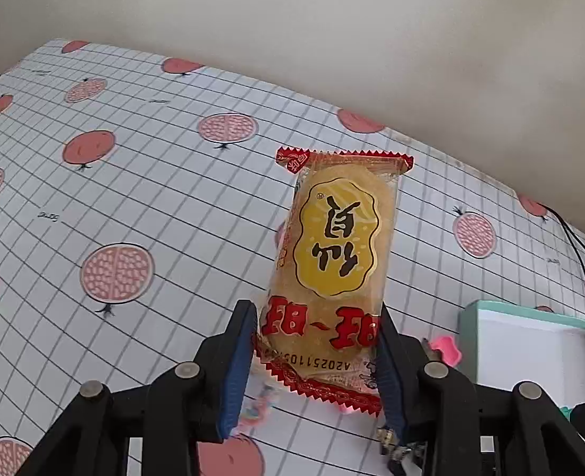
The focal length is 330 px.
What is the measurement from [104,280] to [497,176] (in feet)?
1.881

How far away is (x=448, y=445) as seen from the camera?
1.98 inches

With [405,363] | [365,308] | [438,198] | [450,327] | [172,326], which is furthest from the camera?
[438,198]

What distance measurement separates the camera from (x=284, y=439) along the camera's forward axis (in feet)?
0.692

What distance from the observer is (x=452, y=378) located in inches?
2.72

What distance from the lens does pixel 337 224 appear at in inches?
4.39

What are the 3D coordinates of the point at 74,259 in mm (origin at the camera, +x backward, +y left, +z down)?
(-258, 206, 22)

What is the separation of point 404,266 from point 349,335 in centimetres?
22.8

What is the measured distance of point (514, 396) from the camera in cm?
6.0

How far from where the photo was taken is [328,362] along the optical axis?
10.3 centimetres

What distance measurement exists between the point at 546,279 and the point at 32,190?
0.643m

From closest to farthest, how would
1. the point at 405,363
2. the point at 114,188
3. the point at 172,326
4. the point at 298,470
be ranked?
the point at 405,363 < the point at 298,470 < the point at 172,326 < the point at 114,188

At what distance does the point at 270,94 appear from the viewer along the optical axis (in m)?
0.427

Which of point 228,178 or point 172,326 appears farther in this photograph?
point 228,178

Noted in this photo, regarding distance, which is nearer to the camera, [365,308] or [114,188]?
[365,308]

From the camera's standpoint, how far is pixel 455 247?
33.3 cm

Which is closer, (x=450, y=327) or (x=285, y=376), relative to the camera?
(x=285, y=376)

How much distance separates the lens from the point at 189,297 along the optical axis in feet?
0.858

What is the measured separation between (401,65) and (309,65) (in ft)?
0.476

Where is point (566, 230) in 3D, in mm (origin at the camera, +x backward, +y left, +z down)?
(-375, -424, -7)

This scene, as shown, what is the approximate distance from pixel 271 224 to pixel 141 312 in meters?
0.146

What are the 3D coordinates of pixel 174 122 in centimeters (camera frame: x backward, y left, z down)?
(-37.3, 15.0, -14.3)

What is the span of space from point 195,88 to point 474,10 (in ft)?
1.317
